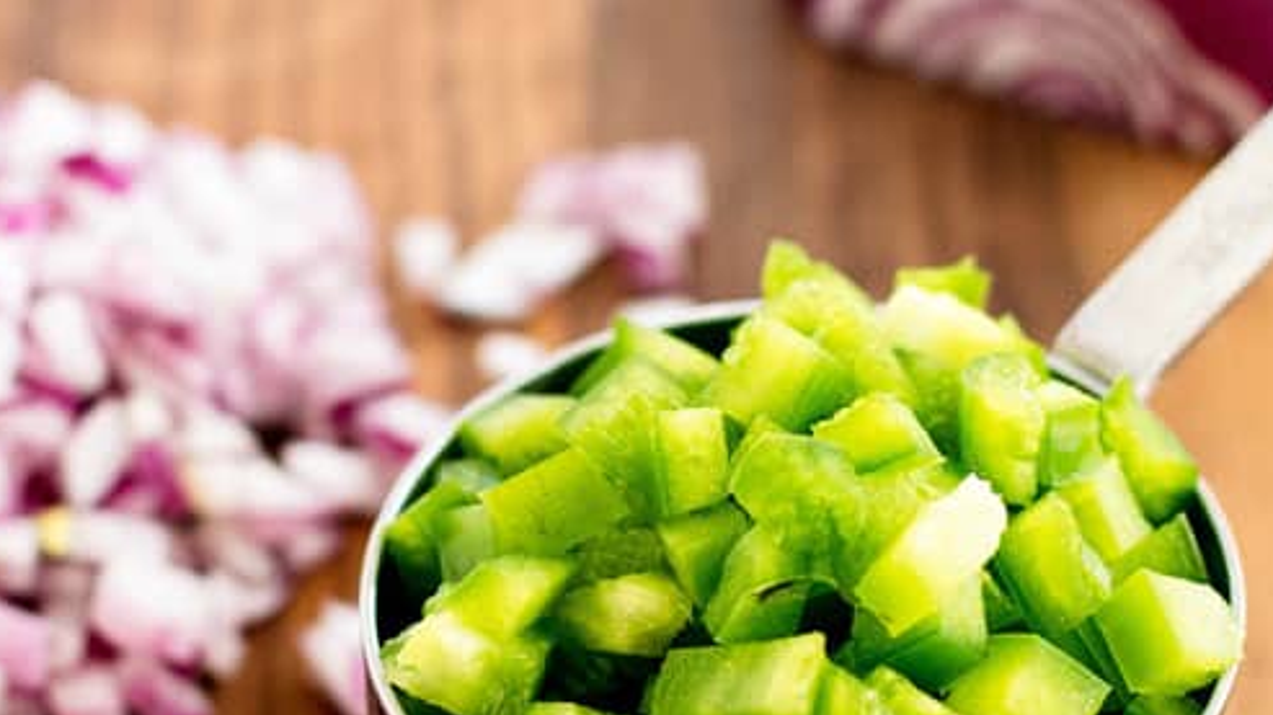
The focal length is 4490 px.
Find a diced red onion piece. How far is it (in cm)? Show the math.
Pixel: (628, 205)
Edge pixels: (528, 179), (703, 225)
Span in pixels = √((703 − 528)² + (225 − 179)²) = 181 px
True span ≈ 1.9 cm
Distance from the camera = focal length × true span ÷ span in pixels = 4490 × 1.9 ÷ 181 = 47.1 cm
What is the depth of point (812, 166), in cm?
46.9
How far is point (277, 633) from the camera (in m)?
0.420
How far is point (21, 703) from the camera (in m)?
0.402
